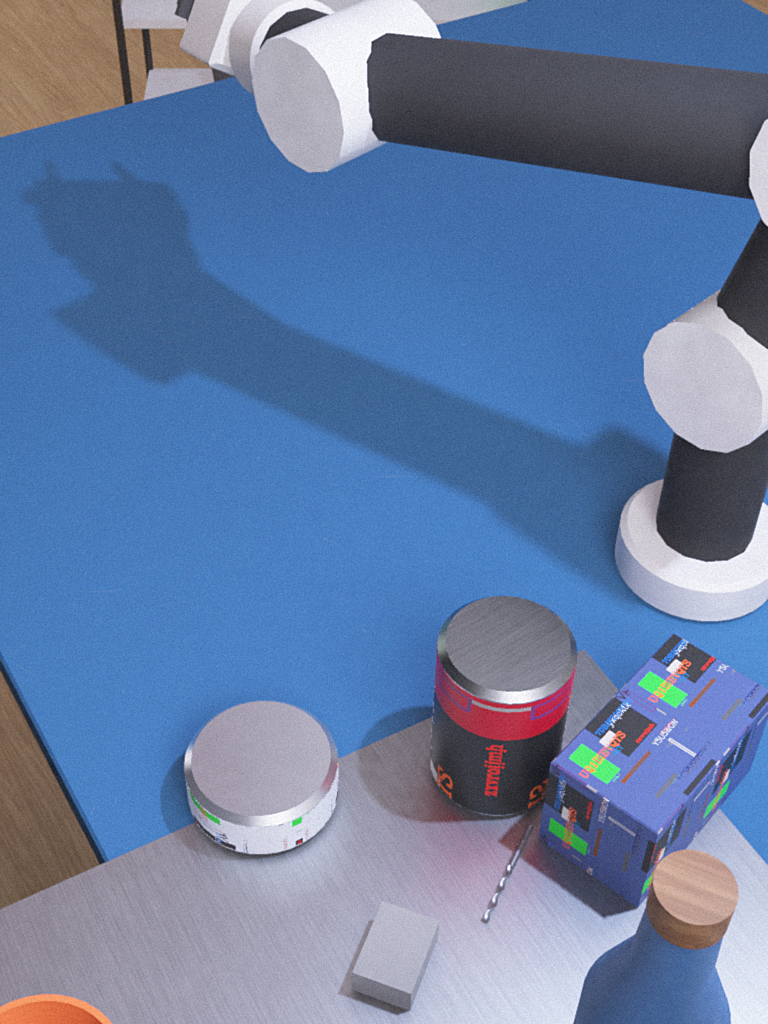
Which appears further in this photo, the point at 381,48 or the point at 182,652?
the point at 182,652

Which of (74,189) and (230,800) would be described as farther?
(74,189)

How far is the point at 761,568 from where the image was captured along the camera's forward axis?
872mm

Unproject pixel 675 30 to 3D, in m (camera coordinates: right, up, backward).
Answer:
(0.316, 0.522, -1.495)

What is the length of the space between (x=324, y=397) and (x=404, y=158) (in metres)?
0.358

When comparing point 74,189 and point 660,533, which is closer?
point 660,533

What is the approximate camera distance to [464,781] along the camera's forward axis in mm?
759

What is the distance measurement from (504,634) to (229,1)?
1.515 ft

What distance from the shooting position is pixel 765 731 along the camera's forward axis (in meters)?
0.824

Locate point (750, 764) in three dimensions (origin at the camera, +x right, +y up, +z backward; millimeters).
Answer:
(211, -145, -794)

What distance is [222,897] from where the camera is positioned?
0.738 metres

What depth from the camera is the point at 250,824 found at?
2.409 feet

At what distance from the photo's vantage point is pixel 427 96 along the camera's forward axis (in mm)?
774

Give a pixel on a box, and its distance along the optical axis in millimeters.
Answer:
(653, 766), 716 millimeters

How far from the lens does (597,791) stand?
0.704 m

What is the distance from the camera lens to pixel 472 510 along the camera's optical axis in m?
0.956

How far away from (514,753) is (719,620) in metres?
0.217

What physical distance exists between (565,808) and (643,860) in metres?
0.049
